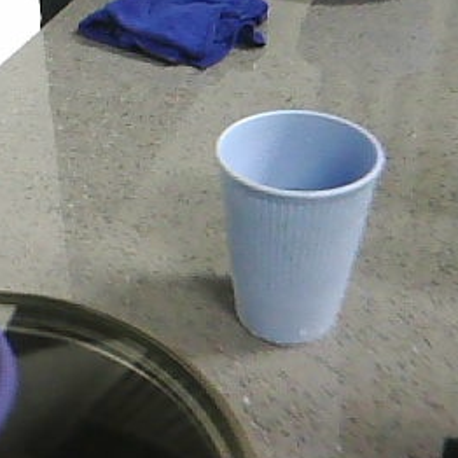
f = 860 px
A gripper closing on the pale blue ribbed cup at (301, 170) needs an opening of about 69 millimetres.
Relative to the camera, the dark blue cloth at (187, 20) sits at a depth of 774 millimetres.
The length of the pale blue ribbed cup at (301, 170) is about 123 millimetres.
